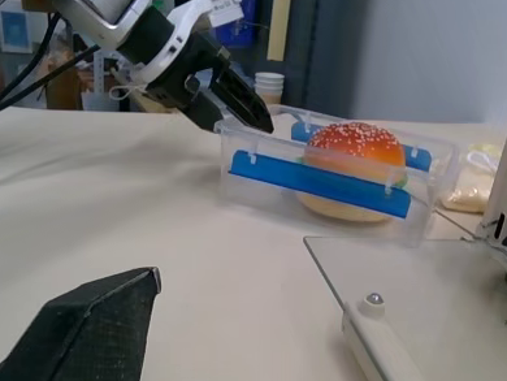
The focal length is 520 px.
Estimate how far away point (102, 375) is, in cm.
7.4
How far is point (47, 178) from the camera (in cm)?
42.7
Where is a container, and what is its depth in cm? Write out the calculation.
Pixel: (265, 176)
Endpoints: (223, 149), (436, 196)
Span in the image = √((436 - 223)² + (196 - 149)²) = 218 px
Physical span ≈ 17.2 cm
Depth = focal length × physical span / span in the image = 520 × 17.2 / 218 = 41.0 cm
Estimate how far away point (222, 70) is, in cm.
43.8
